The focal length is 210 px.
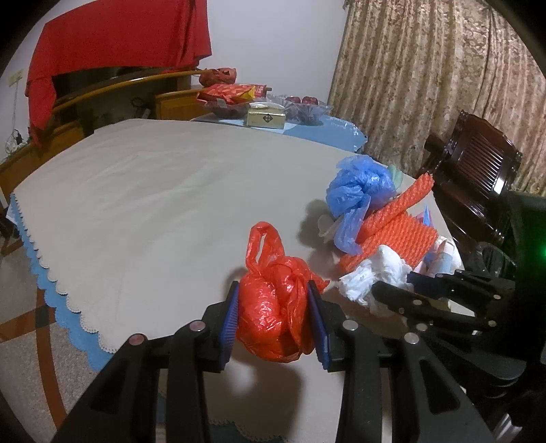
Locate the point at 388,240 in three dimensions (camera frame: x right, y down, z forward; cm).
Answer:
(12.6, 0.9, 20.2)

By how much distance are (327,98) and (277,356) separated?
2778 millimetres

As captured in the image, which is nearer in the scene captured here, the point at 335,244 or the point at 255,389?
the point at 255,389

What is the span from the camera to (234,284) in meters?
0.11

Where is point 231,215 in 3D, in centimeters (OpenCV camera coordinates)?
(-5.4, -2.2, 27.3)

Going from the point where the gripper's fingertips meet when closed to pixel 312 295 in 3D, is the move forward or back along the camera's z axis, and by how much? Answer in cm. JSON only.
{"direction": "back", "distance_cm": 2.8}

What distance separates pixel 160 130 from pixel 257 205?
0.50m

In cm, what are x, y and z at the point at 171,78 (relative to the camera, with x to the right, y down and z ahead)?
(-62.3, -95.0, 91.4)

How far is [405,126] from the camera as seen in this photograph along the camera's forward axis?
1.61 meters

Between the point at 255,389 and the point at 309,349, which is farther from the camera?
the point at 255,389

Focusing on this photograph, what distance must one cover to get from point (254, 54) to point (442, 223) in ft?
6.26

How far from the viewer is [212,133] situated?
51.9cm

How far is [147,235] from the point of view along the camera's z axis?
22.6 centimetres

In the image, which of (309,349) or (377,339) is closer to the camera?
(377,339)

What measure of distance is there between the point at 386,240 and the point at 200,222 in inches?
8.79

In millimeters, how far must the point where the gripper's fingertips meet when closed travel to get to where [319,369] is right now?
89

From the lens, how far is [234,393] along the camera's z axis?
122 millimetres

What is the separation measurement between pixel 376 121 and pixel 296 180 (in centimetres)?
212.3

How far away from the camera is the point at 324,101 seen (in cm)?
215.4

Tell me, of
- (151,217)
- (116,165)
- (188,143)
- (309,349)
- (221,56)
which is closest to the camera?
(309,349)

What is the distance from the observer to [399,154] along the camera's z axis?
178.8 cm

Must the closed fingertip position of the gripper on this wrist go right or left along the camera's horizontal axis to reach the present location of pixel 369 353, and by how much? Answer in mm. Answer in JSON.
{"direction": "right", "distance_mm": 34}

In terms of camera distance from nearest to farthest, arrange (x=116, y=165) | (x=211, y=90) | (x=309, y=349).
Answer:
(x=309, y=349) < (x=116, y=165) < (x=211, y=90)

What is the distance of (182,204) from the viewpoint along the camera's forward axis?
0.28 meters

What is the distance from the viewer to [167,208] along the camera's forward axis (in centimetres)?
26.8

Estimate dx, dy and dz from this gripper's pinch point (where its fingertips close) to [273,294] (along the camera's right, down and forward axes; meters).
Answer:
(0.001, -0.001, -0.022)

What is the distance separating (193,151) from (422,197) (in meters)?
0.44
